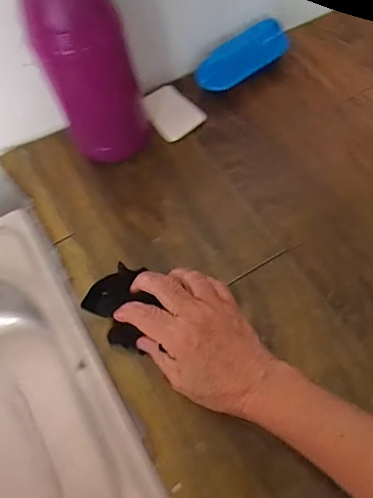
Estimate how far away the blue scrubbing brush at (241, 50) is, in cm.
54.5
